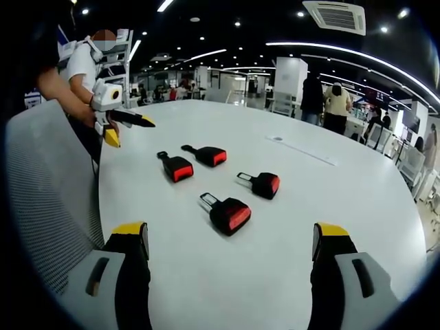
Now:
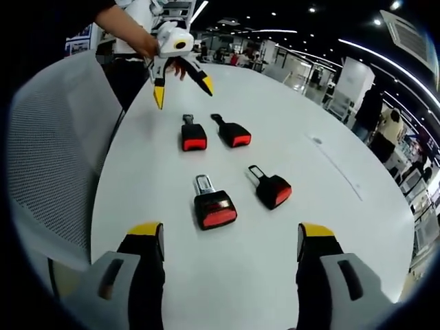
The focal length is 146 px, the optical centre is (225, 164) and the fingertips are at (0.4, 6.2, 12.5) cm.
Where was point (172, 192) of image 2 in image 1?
[185, 217]
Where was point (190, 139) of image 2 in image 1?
[177, 169]
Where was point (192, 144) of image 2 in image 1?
[181, 173]
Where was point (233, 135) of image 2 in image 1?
[211, 155]
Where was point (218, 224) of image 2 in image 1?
[240, 224]
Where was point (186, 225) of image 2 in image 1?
[213, 238]
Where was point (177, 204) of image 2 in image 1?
[194, 225]
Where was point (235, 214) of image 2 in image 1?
[249, 210]
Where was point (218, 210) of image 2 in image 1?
[235, 211]
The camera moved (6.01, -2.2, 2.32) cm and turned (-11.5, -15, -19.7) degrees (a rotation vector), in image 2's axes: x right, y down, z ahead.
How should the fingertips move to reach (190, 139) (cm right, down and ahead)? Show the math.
Match in image 1: (177, 169)
Lens distortion: small
With the camera's turn undone = (177, 169) rotated by (11.5, 15, 19.7) degrees = (222, 131)
Disparity in x = 222 - 190 = 32 px
Pixels from centre = 222 - 225 = -3 px
Depth = (focal length * move right - pixels from centre * move ahead) / disparity = (146 * 6.01 - (-3) * 2.32) / 32 = (877.46 - (-6.96)) / 32 = 884.42 / 32 = 27.6 cm
Right of the camera: about -6.9 cm
Down from the camera: about -4.9 cm
Offset = (right, down, depth) - fingertips = (-6.9, -4.9, 27.6) - (0.4, 6.2, 12.5) = (-7.3, -11.1, 15.1) cm
Between the fingers? no
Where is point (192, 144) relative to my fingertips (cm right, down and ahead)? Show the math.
Match in image 1: (181, 173)
Lens distortion: small
With the camera's turn undone = (181, 173) rotated by (11.5, 15, 19.7) degrees = (224, 136)
Disparity in x = 224 - 192 = 32 px
Pixels from centre = 224 - 225 = -1 px
Depth = (focal length * move right - pixels from centre * move ahead) / disparity = (146 * 6.01 - (-1) * 2.32) / 32 = (877.46 - (-2.32)) / 32 = 879.78 / 32 = 27.5 cm
Right of the camera = (x - centre x) * depth / focal length = (192 - 225) * 27.5 / 146 = -6.2 cm
Down from the camera = (y - centre y) * depth / focal length = (144 - 164) * 27.5 / 146 = -3.8 cm
Offset = (right, down, depth) - fingertips = (-6.2, -3.8, 27.5) - (0.4, 6.2, 12.5) = (-6.6, -10.0, 15.0) cm
Between the fingers? no
